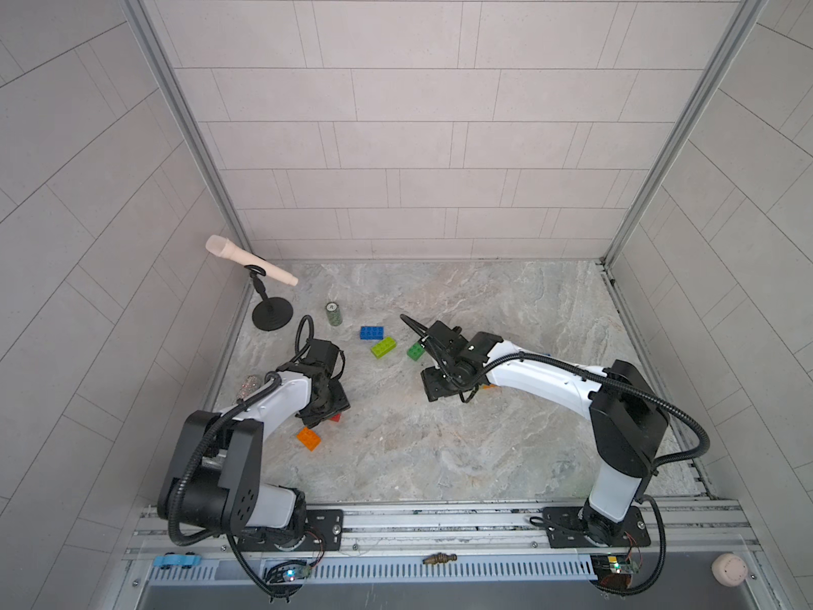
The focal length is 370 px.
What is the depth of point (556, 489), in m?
0.791
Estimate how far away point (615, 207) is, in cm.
109.1
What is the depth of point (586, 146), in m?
0.955
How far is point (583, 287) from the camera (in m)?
1.148
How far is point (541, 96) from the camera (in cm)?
86.2
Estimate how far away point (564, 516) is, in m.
0.754
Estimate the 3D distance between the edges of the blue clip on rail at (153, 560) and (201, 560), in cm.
8.0
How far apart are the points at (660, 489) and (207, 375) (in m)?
1.103
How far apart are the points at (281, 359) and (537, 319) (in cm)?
71.0
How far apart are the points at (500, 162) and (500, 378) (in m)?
0.630
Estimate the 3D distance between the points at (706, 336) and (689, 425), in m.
0.555
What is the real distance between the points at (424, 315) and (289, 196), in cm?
50.9
